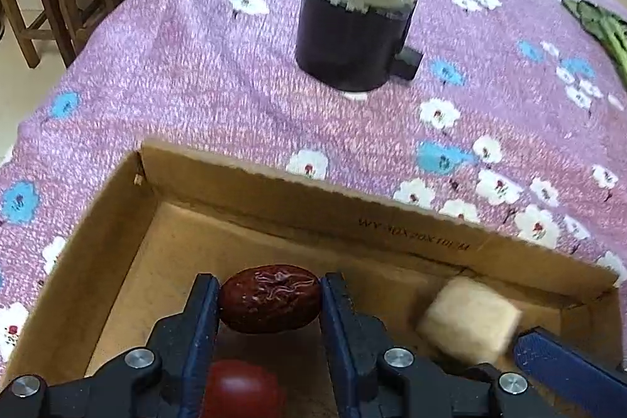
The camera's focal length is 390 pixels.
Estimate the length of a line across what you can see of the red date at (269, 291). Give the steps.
Actual span ≈ 2.1 cm
Opposite edges: (268, 265), (272, 332)
Span in the image = √((272 − 268)² + (332 − 265)²) = 67 px
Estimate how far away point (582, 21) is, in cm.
29.2
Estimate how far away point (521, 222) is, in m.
0.155
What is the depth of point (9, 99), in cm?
118.3
